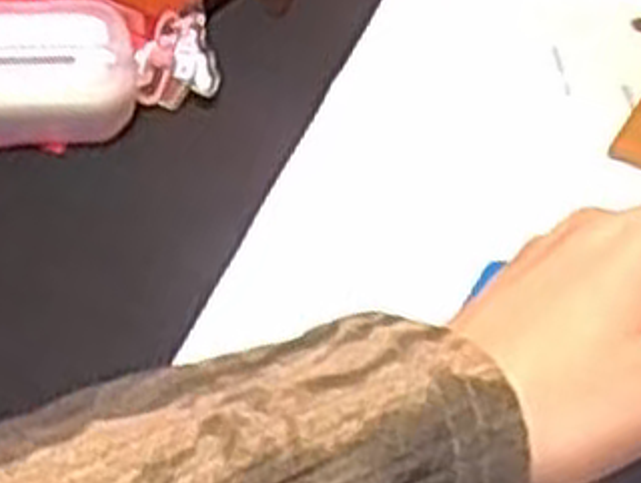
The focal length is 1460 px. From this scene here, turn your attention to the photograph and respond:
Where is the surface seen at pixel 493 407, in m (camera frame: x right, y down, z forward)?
(0.040, 0.039, 0.340)

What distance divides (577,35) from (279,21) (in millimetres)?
110

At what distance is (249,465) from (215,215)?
150 millimetres

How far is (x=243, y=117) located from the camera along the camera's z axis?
0.496m

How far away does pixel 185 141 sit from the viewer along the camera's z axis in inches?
19.24

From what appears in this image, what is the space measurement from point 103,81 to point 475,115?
12.8cm

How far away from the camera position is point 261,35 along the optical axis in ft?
1.762

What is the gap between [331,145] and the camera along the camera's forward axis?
487 millimetres

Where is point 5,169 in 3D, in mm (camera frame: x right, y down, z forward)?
(-103, -24, 476)

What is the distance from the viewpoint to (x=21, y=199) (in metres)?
0.466

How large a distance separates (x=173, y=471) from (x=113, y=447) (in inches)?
0.58

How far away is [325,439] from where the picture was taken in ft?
1.071

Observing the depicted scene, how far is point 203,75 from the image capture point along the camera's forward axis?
49.9 cm

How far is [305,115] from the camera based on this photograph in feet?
1.630

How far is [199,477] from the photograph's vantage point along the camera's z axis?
316 millimetres

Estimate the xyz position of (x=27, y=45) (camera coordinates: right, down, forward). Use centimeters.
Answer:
(-9.6, -6.4, 47.6)

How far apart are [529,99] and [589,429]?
0.190 meters
